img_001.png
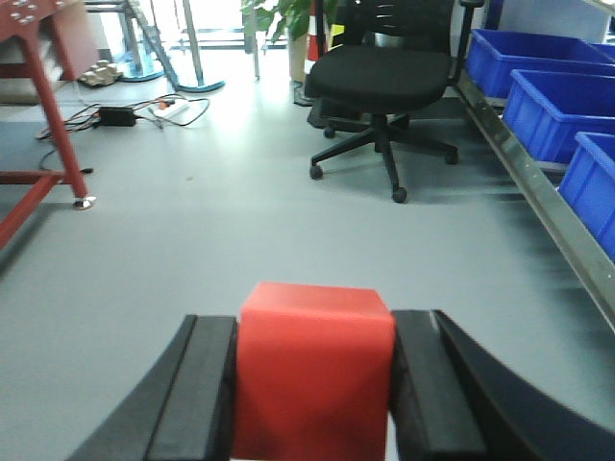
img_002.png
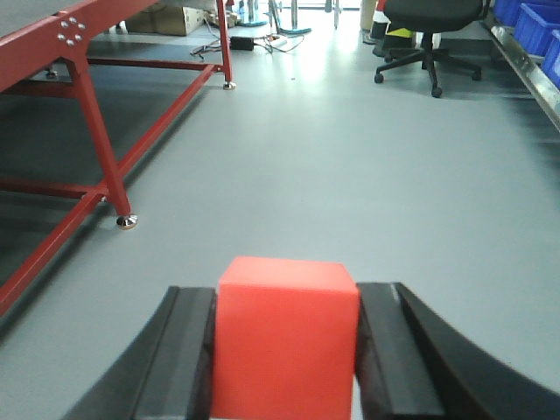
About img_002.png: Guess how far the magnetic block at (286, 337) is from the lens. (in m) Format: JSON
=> {"answer_m": 0.10}
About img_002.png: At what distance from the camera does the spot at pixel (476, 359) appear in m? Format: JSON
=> {"answer_m": 0.08}
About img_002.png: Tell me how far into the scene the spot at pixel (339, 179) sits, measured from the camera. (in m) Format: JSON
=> {"answer_m": 1.88}
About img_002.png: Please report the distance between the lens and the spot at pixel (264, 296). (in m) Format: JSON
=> {"answer_m": 0.10}
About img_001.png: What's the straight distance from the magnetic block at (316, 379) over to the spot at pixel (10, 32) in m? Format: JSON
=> {"answer_m": 1.61}
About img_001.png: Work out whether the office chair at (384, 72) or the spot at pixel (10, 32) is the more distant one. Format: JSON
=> {"answer": "office chair at (384, 72)"}
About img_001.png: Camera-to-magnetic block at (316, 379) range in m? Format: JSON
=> {"answer_m": 0.10}
